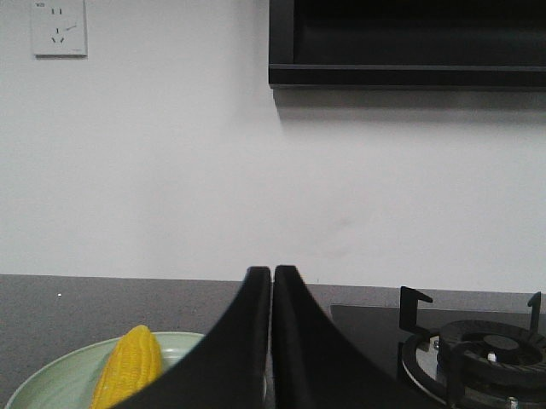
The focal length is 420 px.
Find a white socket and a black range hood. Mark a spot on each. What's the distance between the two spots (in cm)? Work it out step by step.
White socket: at (59, 28), depth ≈ 68.3 cm
Black range hood: at (409, 43), depth ≈ 64.9 cm
Difference in the image plane ≈ 55.1 cm
Depth difference = 68.3 - 64.9 = 3.4 cm
Distance = √(difference in the image plane² + depth difference²) = √(55.1² + 3.4²) = 55.2 cm
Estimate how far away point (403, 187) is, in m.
0.712
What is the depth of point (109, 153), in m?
0.720
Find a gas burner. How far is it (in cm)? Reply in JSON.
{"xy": [486, 349], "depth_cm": 41.7}
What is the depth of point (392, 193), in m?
0.715
